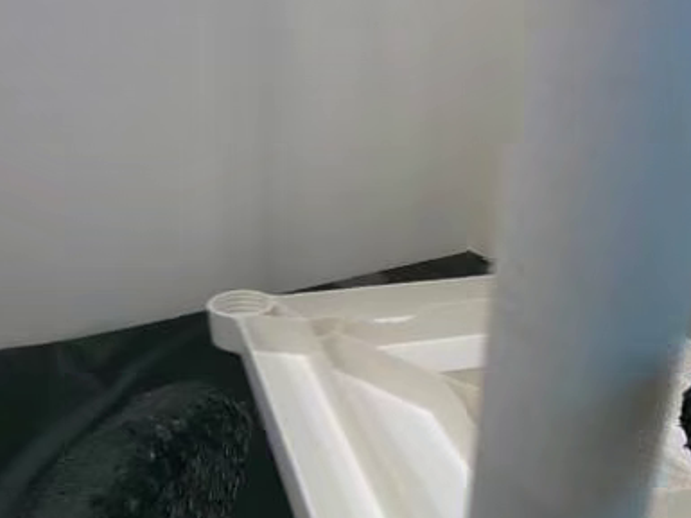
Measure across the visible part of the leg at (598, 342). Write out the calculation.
Real span ≈ 2.7 cm
Endpoints: (489, 331), (680, 352)
Span in pixels = √((680 − 489)² + (352 − 331)²) = 192 px
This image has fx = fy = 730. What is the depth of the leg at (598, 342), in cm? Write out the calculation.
Depth = focal length × real span / span in pixels = 730 × 2.7 / 192 = 10.3 cm
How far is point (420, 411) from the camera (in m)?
0.532
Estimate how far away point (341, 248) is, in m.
0.777
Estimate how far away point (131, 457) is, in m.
0.074
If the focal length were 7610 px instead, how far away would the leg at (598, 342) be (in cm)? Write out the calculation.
Depth = focal length × real span / span in pixels = 7610 × 2.7 / 192 = 107.0 cm
